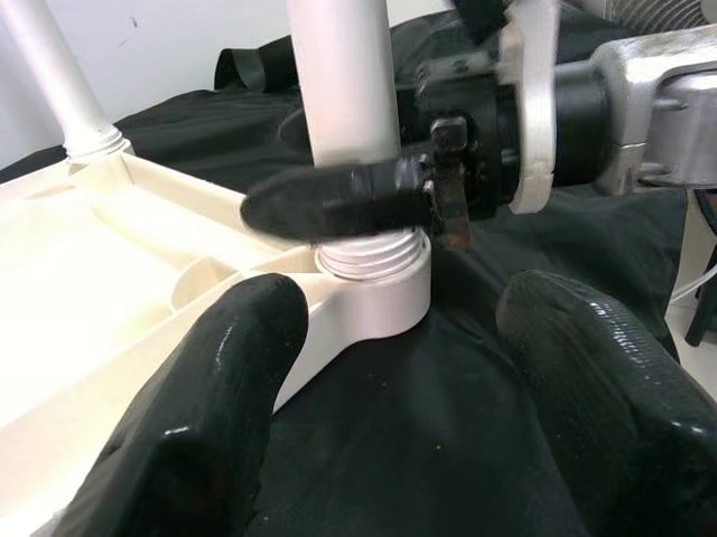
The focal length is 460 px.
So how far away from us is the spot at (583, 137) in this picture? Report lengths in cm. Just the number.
16.2
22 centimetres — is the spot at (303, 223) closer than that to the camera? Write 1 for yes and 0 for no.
1
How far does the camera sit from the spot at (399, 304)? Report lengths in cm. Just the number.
20.0
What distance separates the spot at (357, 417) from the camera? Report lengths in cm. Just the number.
17.9
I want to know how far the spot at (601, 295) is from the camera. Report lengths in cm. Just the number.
7.7
